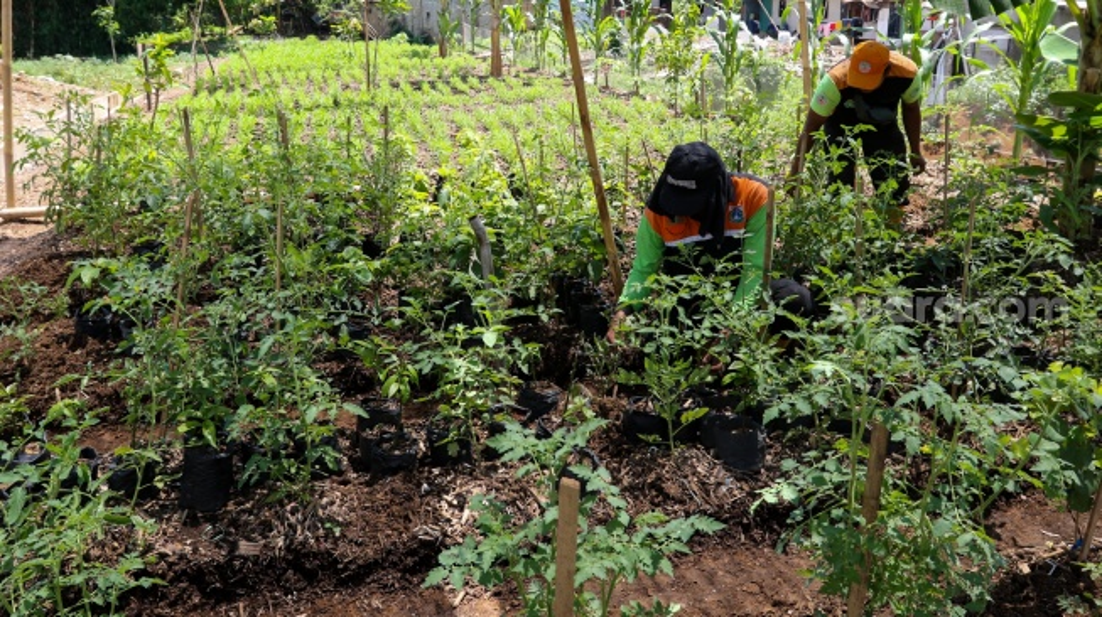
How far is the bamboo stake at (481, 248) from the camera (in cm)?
429.7
